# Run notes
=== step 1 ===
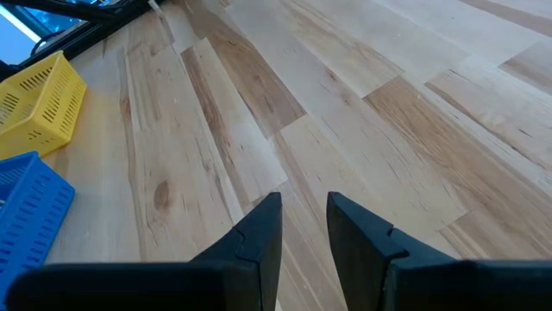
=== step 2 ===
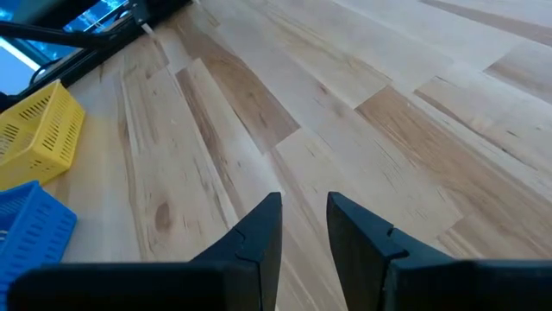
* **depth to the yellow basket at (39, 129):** 34.7 cm.
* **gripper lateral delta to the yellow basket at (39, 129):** 31.3 cm left.
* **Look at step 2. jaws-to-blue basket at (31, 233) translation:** 24.1 cm left; 10.2 cm down; 12.0 cm forward.
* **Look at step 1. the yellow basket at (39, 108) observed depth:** 33.6 cm.
